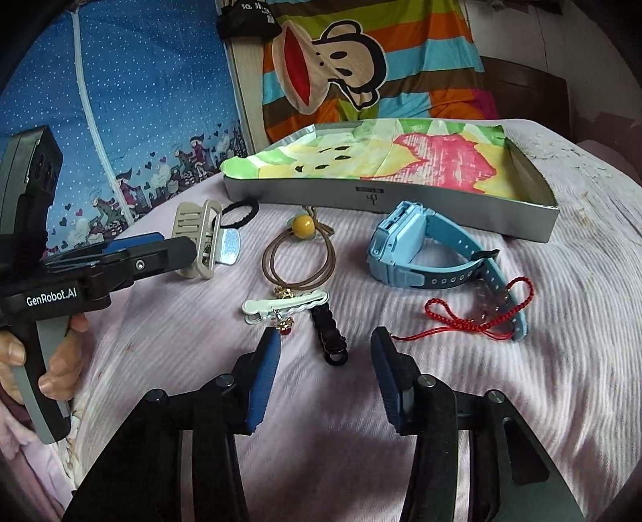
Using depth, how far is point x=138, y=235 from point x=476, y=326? 24.5 cm.
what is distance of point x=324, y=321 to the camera 14.4 cm.
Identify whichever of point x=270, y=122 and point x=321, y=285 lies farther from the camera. Point x=270, y=122.
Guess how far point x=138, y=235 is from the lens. 16.1 cm.
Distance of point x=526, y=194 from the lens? 19.0 cm.
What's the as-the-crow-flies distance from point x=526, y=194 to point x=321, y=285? 24.3 cm.
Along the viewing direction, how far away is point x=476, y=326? 10.6 cm.
